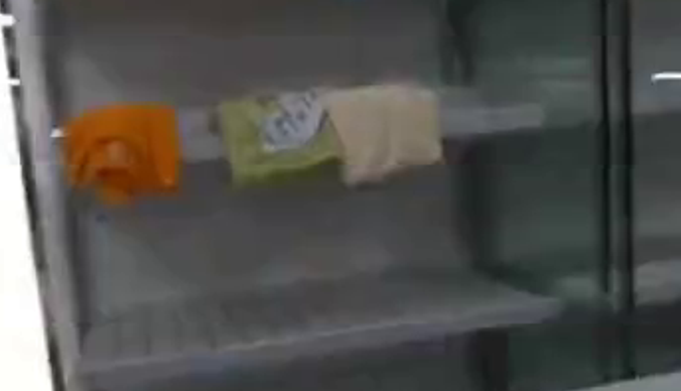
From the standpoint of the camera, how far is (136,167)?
3.336 ft

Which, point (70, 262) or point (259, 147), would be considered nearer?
point (259, 147)

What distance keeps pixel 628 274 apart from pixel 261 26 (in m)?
0.903

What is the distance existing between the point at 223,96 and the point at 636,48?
3.446 ft

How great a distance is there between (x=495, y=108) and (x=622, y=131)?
0.213 metres

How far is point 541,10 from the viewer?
1.331 metres

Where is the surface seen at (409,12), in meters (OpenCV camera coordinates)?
(0.154, -0.426, 1.622)

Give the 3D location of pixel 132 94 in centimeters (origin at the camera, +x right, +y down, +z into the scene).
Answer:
(-46.5, -22.6, 142.5)

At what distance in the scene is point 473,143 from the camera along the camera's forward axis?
1.601 m

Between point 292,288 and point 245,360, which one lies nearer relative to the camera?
point 245,360

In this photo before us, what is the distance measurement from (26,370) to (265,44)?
1.007 m

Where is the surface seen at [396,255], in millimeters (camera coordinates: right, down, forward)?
(127, 146, 1608)

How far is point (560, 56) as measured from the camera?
129.7 centimetres

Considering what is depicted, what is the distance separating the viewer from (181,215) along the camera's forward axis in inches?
56.35

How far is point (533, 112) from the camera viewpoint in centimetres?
129.3

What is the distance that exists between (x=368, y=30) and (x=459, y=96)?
0.263 meters

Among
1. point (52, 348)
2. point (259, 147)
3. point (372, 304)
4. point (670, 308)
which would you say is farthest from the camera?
point (670, 308)

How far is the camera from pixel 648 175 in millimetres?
1829

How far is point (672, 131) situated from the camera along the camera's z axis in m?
1.846

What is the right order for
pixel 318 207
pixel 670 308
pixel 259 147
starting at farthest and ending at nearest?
1. pixel 670 308
2. pixel 318 207
3. pixel 259 147

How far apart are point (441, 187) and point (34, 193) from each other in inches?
39.51

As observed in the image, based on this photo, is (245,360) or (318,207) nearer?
(245,360)

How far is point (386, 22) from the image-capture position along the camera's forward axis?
160.4 centimetres
